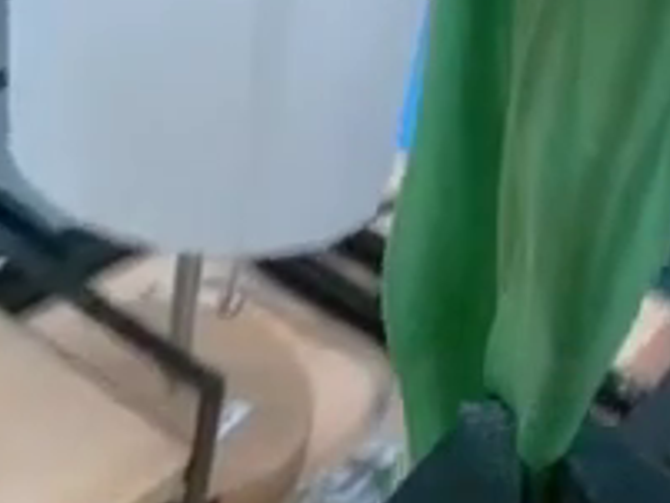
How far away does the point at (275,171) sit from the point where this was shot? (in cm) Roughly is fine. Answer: 39cm
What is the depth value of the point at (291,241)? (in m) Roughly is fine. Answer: 0.41m
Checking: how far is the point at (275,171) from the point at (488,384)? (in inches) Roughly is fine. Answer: 11in
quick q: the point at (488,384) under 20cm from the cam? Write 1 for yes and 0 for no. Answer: 1
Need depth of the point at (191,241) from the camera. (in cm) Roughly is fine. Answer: 40cm
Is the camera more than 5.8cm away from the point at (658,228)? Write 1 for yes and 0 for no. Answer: 1
